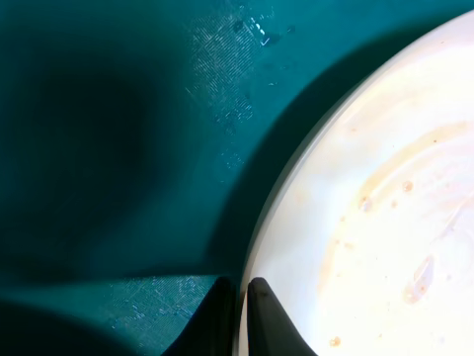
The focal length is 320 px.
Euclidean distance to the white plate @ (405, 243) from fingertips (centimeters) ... 7
